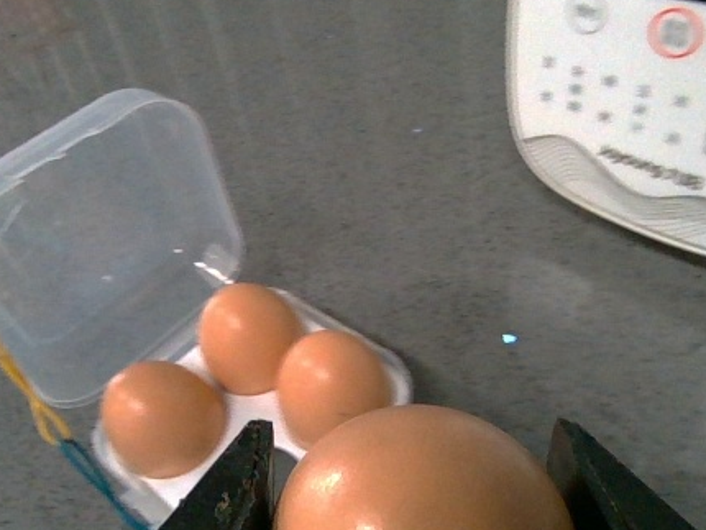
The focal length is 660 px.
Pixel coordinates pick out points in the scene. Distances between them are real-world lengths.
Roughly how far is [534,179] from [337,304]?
13.3 cm

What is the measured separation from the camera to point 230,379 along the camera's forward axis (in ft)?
0.823

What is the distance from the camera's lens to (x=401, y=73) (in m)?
0.480

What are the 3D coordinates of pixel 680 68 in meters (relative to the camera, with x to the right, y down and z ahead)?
(0.118, -0.071, 0.239)

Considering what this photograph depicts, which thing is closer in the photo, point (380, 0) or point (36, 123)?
point (36, 123)

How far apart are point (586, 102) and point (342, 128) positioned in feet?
0.643

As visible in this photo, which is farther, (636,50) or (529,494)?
(636,50)

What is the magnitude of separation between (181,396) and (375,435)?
0.544ft

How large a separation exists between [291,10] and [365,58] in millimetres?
135

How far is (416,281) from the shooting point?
32.7 cm

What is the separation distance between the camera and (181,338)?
0.273 metres

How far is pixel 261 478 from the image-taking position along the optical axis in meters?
0.082

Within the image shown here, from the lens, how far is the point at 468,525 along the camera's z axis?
73 millimetres

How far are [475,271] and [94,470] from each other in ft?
0.636

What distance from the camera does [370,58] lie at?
506 mm

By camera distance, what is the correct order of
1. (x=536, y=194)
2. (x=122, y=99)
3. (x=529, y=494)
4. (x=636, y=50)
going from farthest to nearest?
(x=536, y=194), (x=636, y=50), (x=122, y=99), (x=529, y=494)

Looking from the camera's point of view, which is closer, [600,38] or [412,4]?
[600,38]

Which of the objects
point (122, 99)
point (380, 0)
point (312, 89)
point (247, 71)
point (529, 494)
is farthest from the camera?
point (380, 0)

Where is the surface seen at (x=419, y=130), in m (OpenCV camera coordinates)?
(0.042, -0.085, 0.422)

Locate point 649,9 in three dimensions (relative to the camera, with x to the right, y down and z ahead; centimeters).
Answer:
(10.5, -9.1, 23.6)

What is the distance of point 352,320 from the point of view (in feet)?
1.037

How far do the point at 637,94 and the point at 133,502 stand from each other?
0.242 meters

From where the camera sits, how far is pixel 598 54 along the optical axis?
0.854 feet
